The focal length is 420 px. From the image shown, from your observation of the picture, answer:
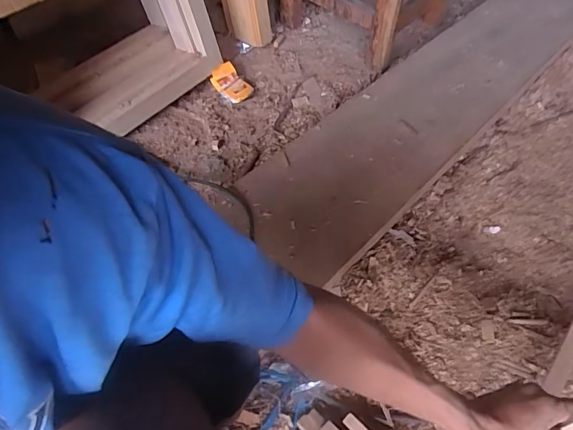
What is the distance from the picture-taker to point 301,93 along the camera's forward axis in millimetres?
1025

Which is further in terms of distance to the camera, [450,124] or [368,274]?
[450,124]

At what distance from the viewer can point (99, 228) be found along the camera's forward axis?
0.611 ft

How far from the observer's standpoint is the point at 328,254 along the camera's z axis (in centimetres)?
72.3

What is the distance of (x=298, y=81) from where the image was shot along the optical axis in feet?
3.459

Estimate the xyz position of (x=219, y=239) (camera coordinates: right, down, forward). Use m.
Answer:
(-0.043, 0.016, 0.275)

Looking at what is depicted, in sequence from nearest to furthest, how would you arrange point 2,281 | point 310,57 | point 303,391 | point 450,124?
point 2,281
point 303,391
point 450,124
point 310,57

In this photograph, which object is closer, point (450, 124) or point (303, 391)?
point (303, 391)

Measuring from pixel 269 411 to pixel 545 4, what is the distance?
53.06 inches

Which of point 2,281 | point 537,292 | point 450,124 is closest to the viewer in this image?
point 2,281

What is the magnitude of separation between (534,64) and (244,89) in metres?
0.744

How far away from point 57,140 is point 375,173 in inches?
27.47

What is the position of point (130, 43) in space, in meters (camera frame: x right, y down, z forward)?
(-0.372, -0.413, 1.042)

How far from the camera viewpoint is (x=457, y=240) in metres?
0.790

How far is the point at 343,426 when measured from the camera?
57.1 centimetres

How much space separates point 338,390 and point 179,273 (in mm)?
471

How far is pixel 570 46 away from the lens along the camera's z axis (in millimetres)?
1110

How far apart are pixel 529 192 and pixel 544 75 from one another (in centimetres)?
38.6

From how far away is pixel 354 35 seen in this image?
1.163 metres

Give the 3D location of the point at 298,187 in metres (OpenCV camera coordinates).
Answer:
(0.025, -0.052, 0.804)

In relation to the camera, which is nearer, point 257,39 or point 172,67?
point 172,67

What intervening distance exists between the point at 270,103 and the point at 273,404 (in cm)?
67.8

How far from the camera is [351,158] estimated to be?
0.840 meters
